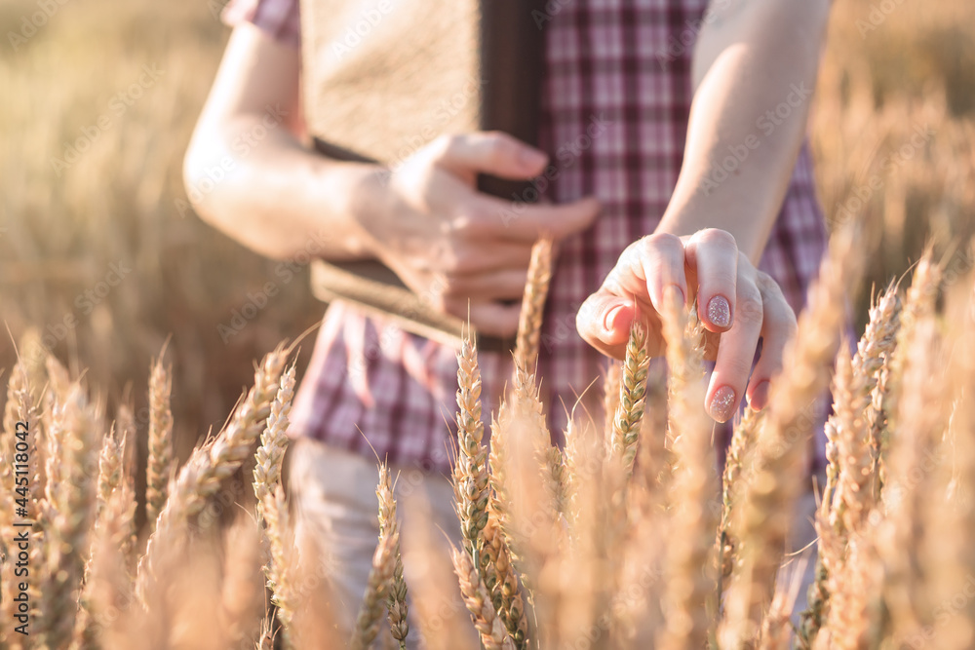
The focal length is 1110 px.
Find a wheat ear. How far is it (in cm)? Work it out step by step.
Position in the image: (212, 466)
Edge pixels: (137, 591), (286, 351)
Size in pixels = sqrt((286 - 137)^2 + (591 - 351)^2) = 282 px
True size: about 10.5 cm
Depth = focal length * true size / size in pixels = 1110 * 10.5 / 282 = 41.3 cm
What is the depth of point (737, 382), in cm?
43.8
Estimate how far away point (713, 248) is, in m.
0.440
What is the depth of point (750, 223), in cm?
54.3
